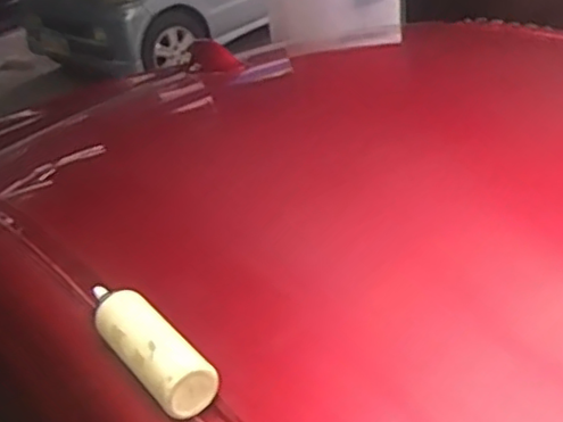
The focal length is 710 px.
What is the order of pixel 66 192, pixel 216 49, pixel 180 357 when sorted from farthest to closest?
pixel 66 192, pixel 216 49, pixel 180 357

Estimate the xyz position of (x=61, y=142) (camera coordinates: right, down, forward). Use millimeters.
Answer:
(-457, -142, 1480)

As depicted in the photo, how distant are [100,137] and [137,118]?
92mm

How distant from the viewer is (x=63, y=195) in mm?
1546

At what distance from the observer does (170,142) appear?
5.330ft

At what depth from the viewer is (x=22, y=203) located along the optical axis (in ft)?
4.846

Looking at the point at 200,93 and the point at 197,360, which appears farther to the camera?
the point at 200,93

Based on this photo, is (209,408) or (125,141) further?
(125,141)

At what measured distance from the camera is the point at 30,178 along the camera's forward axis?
4.803 feet

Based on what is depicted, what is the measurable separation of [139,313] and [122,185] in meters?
0.968

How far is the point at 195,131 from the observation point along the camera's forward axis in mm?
1635

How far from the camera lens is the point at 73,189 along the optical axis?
1552 mm

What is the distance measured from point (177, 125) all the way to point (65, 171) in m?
0.267

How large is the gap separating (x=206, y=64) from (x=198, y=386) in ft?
3.062

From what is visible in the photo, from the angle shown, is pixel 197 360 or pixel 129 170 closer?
pixel 197 360

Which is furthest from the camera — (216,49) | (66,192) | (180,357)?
(66,192)

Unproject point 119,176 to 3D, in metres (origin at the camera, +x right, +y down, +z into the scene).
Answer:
(-0.367, -0.077, 1.612)

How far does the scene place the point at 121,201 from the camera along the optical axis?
1609 mm

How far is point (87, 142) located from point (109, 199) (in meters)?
0.165

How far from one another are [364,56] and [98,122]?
0.638m

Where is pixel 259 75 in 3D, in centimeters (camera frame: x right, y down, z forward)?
(-4.5, -27.9, 146.8)

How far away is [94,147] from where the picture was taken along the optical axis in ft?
5.063

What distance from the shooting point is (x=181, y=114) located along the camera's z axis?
1609 millimetres
